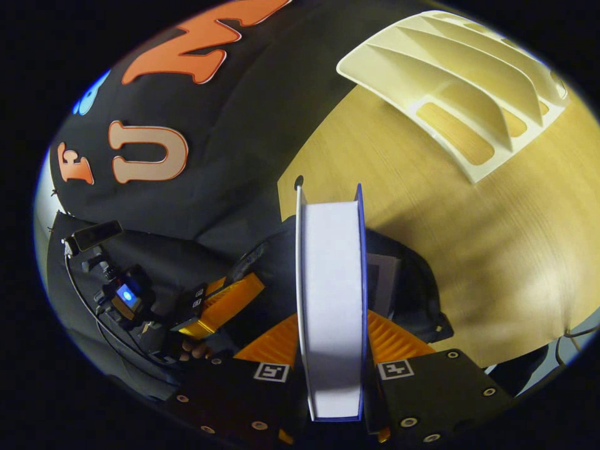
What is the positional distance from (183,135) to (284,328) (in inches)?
23.90

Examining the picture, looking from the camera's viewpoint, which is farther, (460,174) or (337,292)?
(460,174)

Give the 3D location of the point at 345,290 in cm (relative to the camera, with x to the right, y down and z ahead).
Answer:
(2.4, 4.0, 9.9)

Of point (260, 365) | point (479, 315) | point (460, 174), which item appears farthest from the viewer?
point (460, 174)

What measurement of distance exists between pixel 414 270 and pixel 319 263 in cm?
20.8

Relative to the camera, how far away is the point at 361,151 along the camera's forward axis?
0.40 m

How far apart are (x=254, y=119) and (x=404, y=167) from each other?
42.6 centimetres

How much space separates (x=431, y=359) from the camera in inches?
2.06

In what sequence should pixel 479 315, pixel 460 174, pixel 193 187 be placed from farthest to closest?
1. pixel 193 187
2. pixel 460 174
3. pixel 479 315

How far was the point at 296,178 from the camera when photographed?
64.0 cm

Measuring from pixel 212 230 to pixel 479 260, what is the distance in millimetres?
989

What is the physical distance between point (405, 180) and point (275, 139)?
0.44m

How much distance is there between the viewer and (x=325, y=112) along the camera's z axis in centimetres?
51.6

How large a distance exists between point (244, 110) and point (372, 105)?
0.33m

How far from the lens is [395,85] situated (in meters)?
0.23

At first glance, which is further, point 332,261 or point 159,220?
point 159,220

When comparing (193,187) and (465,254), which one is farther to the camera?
(193,187)

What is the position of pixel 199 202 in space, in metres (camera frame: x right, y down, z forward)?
(-0.423, -0.105, 0.758)

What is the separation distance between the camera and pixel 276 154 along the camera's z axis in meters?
0.64

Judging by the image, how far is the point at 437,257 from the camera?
0.789ft

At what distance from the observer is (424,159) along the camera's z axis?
0.884 ft

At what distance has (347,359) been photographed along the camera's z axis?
0.09 metres

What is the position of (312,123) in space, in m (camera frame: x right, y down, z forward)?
(0.027, -0.357, 0.549)
